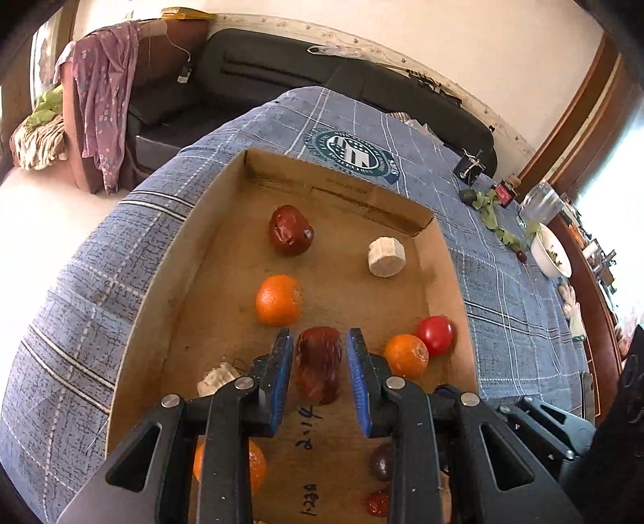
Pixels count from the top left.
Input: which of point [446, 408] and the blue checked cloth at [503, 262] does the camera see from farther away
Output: Farther: the blue checked cloth at [503, 262]
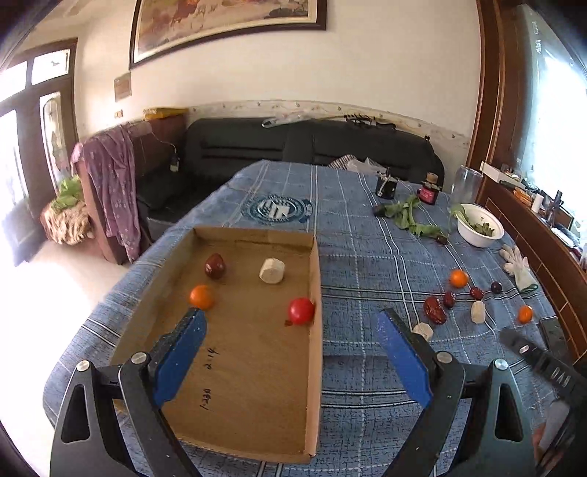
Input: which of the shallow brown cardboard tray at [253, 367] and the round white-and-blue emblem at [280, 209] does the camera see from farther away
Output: Farther: the round white-and-blue emblem
